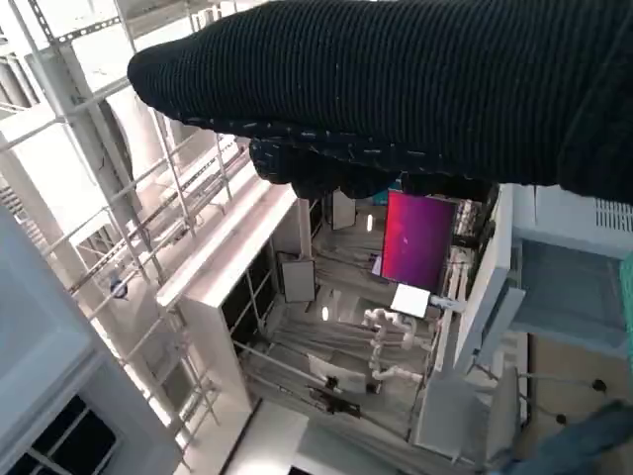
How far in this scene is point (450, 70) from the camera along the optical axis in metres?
0.062

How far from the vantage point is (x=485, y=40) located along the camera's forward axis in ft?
0.197

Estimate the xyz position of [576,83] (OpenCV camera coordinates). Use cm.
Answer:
(3.7, -2.1, 5.6)

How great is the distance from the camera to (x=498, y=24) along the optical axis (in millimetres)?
59

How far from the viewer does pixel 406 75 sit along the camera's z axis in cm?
6.4

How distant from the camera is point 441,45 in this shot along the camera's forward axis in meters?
0.062

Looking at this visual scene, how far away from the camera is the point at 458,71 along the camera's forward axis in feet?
0.202

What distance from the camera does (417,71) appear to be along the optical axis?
6.4cm

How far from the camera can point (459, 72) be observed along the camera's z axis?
61mm

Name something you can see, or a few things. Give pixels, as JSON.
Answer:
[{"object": "glove", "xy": [396, 88]}]

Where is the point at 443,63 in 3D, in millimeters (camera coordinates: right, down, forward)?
(20, -27, 62)
